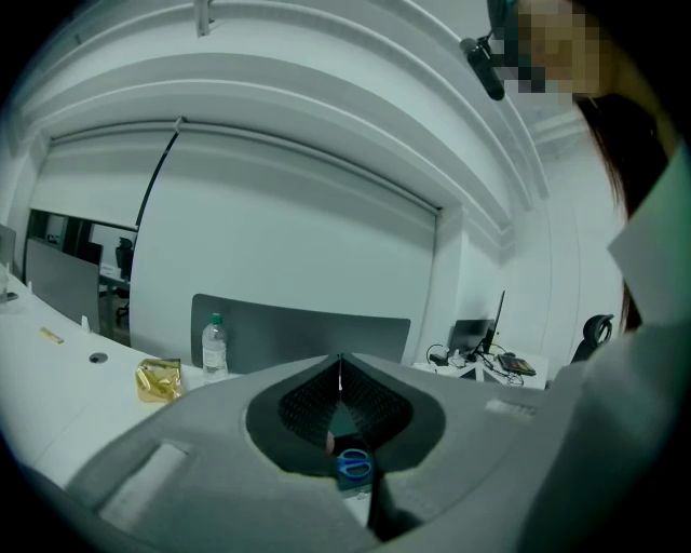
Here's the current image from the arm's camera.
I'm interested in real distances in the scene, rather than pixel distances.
Prompt: What's the as-the-crow-flies distance from the spot at (335, 275) to the spot at (373, 353)?
Response: ~41.3 centimeters

Prompt: What's the as-the-crow-flies distance from the spot at (219, 173) to the spot at (329, 150)?
Response: ~58.3 centimeters

Prompt: What's the as-the-crow-flies distance from the spot at (376, 318) to the spot at (412, 300)?
Response: ~55.4 centimeters

